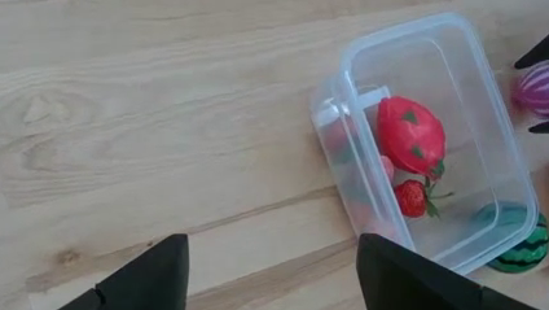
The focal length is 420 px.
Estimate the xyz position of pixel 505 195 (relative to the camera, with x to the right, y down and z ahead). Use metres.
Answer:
(0.176, 0.031, 0.334)

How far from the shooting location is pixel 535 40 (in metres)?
0.475

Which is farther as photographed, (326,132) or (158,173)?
(326,132)

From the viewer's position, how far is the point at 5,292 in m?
0.256

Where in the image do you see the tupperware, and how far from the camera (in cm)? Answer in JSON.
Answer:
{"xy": [475, 140], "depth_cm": 34.4}

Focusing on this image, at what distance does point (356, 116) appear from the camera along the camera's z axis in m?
0.277

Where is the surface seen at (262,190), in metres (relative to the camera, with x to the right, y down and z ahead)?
(-0.011, 0.028, 0.334)

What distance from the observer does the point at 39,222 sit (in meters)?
0.270

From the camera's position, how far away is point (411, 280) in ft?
0.264

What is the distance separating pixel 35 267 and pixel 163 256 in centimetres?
23.1

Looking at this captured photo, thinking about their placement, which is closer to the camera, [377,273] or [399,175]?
[377,273]

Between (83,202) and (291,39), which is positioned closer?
(83,202)

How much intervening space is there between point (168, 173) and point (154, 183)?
13 millimetres

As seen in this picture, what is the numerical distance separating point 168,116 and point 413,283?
263 millimetres

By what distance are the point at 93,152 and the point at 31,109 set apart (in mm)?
50

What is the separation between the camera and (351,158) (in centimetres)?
34.6

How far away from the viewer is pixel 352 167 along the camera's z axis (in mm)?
347

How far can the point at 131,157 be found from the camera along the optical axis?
0.299 m
